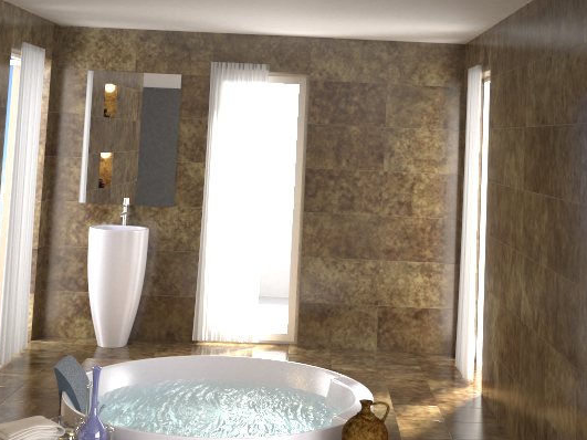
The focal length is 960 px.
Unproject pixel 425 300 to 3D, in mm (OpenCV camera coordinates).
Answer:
(1061, 624, 7893)

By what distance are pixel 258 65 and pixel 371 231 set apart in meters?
1.63

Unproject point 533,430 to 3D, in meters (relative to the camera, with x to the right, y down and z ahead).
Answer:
(1.24, 1.06, 5.17)

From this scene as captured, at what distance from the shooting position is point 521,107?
18.1 feet

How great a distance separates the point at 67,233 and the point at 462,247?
315cm

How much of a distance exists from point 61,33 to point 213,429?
3.82 metres

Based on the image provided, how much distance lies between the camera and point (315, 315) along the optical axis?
7.93m

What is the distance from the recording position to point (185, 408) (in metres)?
5.82

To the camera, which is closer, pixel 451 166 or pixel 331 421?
pixel 331 421

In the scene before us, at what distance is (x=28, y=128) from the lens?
23.1 ft

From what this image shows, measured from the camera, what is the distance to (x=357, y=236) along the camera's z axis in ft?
25.8

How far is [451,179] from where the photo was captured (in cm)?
781

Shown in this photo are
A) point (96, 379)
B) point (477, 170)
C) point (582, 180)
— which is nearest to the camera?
point (582, 180)

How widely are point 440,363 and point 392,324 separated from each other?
520mm

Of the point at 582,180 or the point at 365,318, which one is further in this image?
the point at 365,318

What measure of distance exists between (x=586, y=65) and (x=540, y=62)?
2.97 ft

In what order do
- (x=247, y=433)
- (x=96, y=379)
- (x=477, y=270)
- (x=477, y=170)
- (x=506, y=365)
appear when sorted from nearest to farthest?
(x=96, y=379)
(x=247, y=433)
(x=506, y=365)
(x=477, y=170)
(x=477, y=270)

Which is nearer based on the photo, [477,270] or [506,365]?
[506,365]

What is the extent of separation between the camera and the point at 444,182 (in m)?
7.81

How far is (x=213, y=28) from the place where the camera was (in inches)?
293

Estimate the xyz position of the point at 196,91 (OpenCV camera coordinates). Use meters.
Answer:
(-0.80, -1.05, 7.80)

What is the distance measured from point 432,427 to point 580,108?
2.44 meters

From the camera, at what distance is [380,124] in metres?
7.78
